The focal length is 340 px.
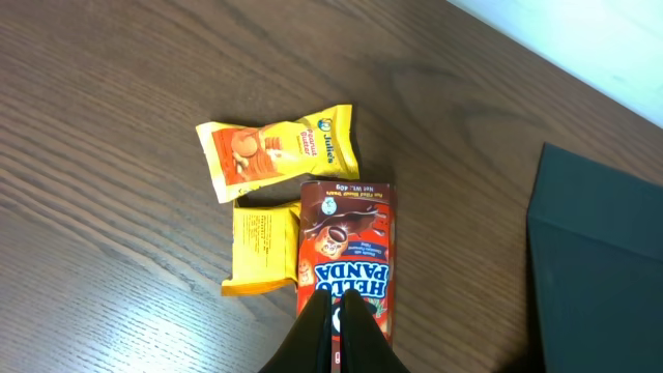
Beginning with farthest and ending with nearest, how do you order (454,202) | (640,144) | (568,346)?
(640,144) → (454,202) → (568,346)

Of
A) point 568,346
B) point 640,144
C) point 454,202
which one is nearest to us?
point 568,346

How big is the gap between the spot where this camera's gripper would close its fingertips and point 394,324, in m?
0.23

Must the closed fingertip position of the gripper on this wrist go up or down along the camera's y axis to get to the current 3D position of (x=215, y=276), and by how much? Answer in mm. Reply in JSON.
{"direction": "down", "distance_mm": 41}

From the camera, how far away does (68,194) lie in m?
0.27

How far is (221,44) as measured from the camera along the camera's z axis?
297 mm

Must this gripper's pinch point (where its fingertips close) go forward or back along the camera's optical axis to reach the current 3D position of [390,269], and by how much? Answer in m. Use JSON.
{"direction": "forward", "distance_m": 0.176}

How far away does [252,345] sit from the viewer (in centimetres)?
28.4

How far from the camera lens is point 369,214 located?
265 millimetres

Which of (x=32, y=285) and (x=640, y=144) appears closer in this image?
(x=32, y=285)

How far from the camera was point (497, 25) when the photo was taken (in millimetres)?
346

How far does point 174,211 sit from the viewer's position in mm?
281

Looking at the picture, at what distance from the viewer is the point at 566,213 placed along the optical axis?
0.34 metres

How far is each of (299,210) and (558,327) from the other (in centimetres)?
22.8

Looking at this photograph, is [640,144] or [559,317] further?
[640,144]

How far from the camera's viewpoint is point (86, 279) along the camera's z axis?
0.878 feet

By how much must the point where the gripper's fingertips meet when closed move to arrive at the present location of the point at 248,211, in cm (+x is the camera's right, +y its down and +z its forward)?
(-6.7, -1.4, 17.3)

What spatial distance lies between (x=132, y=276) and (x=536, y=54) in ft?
1.44

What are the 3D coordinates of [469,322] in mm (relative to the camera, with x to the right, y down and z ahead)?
(128, 128, 316)

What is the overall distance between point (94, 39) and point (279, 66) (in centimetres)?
15.5

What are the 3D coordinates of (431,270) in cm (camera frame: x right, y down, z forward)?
(9.1, 7.8, 31.3)

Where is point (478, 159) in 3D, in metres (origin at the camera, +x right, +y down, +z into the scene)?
(0.141, -0.028, 0.328)

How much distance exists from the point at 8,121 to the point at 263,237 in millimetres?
224

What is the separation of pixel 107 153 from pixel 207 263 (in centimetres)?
12.3

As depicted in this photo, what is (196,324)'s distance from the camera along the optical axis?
27.8 centimetres

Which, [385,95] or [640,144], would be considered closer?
[385,95]

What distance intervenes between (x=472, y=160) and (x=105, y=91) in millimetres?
335
